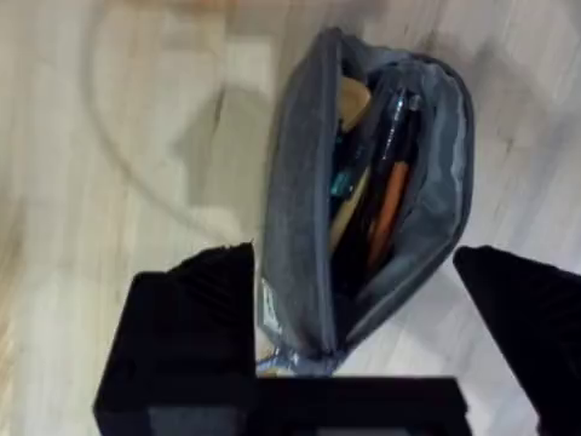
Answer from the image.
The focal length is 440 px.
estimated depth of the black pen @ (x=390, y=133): 284 mm
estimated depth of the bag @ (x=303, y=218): 260 mm
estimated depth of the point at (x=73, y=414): 388 mm
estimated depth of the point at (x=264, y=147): 322 mm
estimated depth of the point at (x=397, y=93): 277 mm
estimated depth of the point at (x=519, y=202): 345 mm
